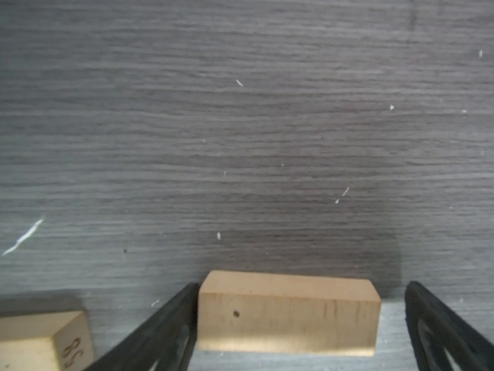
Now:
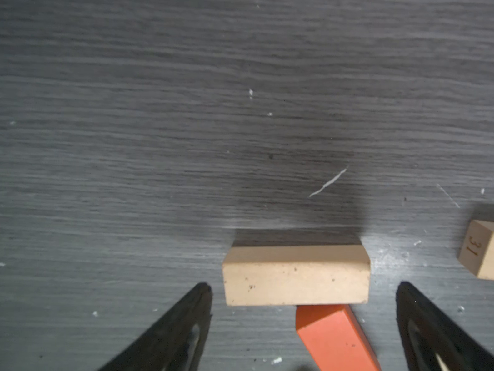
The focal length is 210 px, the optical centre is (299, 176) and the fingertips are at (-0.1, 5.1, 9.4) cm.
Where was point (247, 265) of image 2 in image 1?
out of view
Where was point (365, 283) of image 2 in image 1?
[52, 366]
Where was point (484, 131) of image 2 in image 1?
[199, 166]
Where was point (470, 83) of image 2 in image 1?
[166, 115]
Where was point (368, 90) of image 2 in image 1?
[45, 127]
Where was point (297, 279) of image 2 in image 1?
out of view
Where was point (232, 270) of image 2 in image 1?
out of view
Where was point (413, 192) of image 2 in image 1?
[133, 242]
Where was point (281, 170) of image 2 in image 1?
out of view
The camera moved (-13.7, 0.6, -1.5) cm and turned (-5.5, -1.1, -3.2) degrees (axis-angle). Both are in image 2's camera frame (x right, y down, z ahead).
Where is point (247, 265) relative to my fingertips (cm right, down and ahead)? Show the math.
Same point in image 1: out of view, so can't triangulate
Depth by eye ≈ 10.5 cm
Right of the camera ≈ -2.6 cm
Down from the camera ≈ 4.2 cm
From the fingertips = (right, down, depth) - fingertips = (-2.6, 4.2, 10.5) - (-0.1, 5.1, 9.4) = (-2.5, -0.9, 1.1) cm
Is that point where the fingertips would close? maybe
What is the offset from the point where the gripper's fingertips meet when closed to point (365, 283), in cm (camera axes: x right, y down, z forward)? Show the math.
Same point in image 1: (52, 366)
Lens distortion: small
Corrected for the turn = (52, 366) rotated by (5.5, 1.1, 3.2) degrees = (70, 317)
Parallax in x = 70 - 365 = -295 px
Pixels from centre = 70 - 299 = -229 px
Depth = (focal length × move right - pixels from centre × move ahead) / parallax = (210 × (-13.7) - (-229) × (-1.5)) / (-295) = (-2877 - 343.5) / (-295) = -3220.5 / (-295) = 10.9 cm
Right of the camera ≈ 3.4 cm
Down from the camera ≈ 5.2 cm
From the fingertips = (right, down, depth) - fingertips = (3.4, 5.2, 10.9) - (-0.1, 5.1, 9.4) = (3.5, 0.1, 1.5) cm
Is that point where the fingertips would close? maybe
